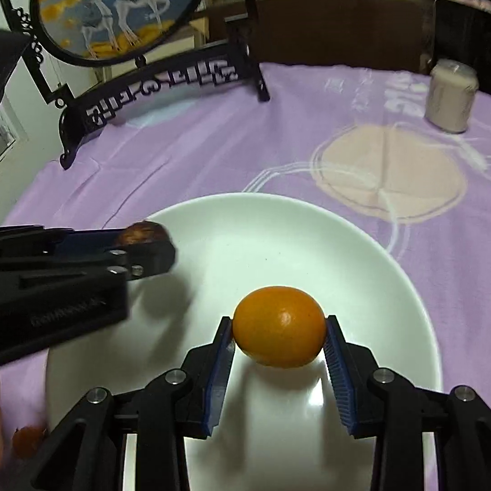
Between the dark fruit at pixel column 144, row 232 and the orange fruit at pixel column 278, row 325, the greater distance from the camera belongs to the dark fruit.
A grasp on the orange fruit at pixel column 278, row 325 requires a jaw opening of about 3.8 centimetres.
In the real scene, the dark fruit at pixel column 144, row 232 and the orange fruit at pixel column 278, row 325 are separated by 10.2 centimetres, point to point.
